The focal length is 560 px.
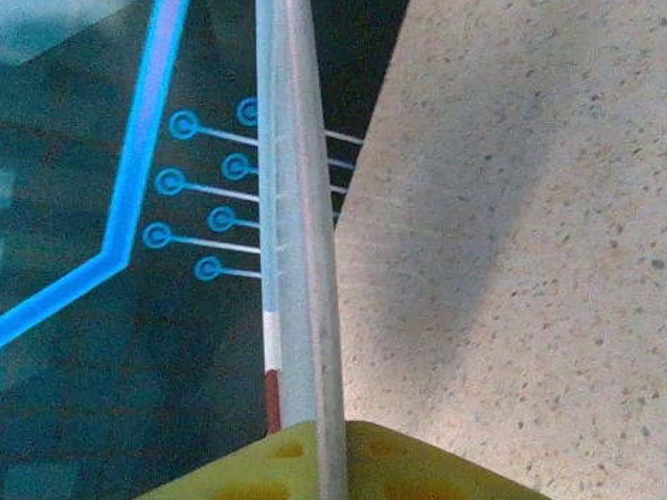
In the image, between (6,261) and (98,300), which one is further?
(98,300)

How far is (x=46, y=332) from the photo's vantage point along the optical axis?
1.150ft

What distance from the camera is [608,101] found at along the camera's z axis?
0.763ft

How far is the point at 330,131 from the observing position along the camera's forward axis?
380 millimetres

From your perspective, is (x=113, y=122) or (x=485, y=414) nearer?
(x=485, y=414)

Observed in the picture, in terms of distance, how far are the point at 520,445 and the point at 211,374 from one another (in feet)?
0.799

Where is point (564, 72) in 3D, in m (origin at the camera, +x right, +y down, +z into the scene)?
(0.106, -0.081, 0.253)

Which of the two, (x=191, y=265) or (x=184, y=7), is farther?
(x=191, y=265)

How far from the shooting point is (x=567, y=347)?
23.4cm

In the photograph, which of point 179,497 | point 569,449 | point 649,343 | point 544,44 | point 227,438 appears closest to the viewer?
point 179,497

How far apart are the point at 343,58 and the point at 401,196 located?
10.1 cm

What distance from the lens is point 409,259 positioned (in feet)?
1.081

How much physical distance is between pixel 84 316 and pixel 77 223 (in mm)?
65

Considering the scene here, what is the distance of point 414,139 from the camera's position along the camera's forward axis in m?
0.342

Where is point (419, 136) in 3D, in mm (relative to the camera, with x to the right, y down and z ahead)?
(52, -69, 337)

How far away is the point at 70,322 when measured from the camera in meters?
0.355

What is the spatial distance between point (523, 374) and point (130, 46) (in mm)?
269

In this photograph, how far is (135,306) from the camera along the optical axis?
0.369 meters

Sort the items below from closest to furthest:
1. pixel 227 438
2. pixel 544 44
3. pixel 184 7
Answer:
pixel 544 44, pixel 184 7, pixel 227 438

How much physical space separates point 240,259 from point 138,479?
193 mm

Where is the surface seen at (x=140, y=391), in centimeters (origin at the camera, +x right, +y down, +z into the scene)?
(-13.8, 10.2, 39.6)

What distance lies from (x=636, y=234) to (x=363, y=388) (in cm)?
19.4

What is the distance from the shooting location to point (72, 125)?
0.311 meters
